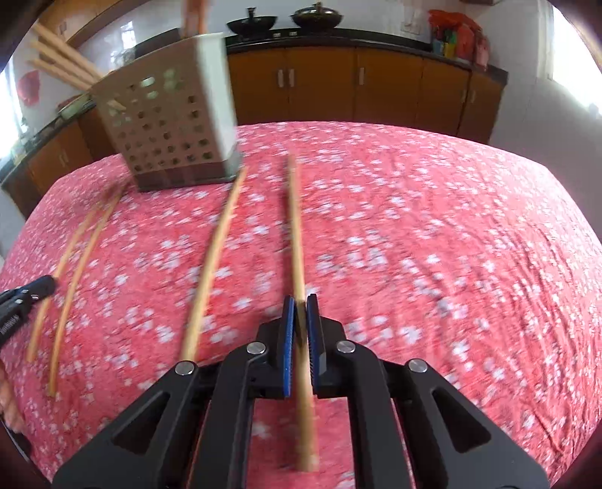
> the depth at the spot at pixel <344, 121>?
119.8 cm.
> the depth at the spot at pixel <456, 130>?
117.7 cm.
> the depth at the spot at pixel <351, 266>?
14.4 cm.
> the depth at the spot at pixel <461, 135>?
120.3 cm.
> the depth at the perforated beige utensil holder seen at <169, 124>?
15.7 cm.
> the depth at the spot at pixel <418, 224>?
16.6 cm.
